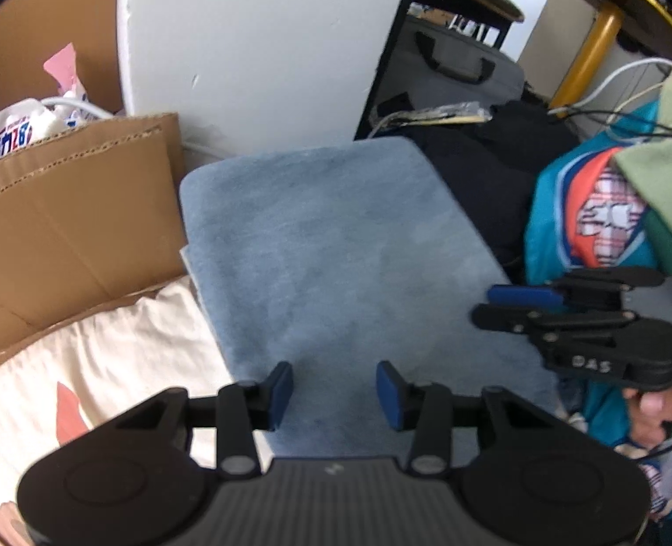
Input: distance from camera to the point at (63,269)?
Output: Approx. 22.5 cm.
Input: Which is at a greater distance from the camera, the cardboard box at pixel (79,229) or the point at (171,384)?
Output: The point at (171,384).
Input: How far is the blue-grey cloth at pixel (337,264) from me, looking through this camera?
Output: Approx. 21.4 cm.
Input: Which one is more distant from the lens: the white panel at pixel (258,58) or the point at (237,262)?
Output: The white panel at pixel (258,58).
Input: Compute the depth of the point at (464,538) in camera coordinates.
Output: Approx. 3.6 cm.
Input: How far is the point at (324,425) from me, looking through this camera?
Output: Approx. 15.6 cm.
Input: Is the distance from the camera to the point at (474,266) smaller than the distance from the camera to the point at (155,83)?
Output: No.
